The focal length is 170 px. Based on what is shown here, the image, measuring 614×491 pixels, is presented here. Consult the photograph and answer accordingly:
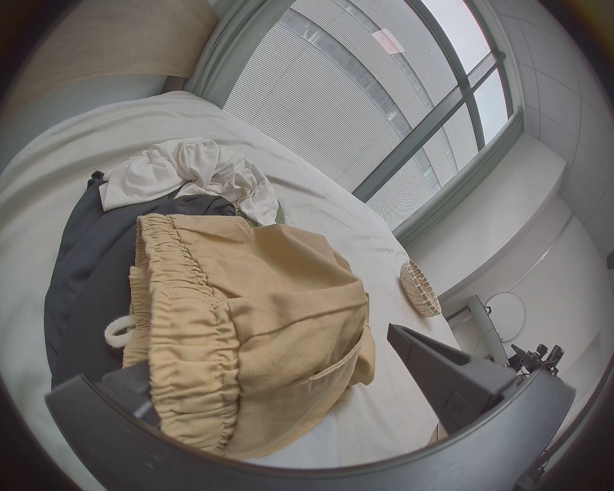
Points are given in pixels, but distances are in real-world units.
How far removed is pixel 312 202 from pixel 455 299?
272.9cm

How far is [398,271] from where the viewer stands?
2.470 ft

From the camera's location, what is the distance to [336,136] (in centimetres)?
112.7

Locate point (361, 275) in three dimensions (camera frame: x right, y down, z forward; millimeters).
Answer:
(162, 85, 467)

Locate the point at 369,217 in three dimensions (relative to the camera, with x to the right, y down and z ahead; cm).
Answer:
(46.3, -21.0, 115.9)

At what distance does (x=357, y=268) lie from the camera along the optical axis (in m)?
0.48

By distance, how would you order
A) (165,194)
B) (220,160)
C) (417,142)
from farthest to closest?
(417,142) > (220,160) > (165,194)

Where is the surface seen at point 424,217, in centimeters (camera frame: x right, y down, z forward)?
(135.4, -33.0, 165.2)

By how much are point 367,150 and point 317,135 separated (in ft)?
1.55

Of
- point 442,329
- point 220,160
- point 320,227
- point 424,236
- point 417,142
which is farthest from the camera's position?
point 424,236

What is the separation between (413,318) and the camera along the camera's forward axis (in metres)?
0.52

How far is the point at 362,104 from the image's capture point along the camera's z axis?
3.159ft

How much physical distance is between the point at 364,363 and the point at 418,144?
165.9cm

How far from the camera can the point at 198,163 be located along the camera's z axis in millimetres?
206

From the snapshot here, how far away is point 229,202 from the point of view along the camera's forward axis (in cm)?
22.5

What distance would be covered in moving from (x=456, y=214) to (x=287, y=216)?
7.586 feet

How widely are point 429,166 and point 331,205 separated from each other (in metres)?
1.43

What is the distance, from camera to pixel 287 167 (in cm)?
66.0

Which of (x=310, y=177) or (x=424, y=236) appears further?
(x=424, y=236)

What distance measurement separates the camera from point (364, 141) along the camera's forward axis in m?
1.19

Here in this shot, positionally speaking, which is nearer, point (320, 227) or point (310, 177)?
point (320, 227)

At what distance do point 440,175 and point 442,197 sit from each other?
0.792 feet
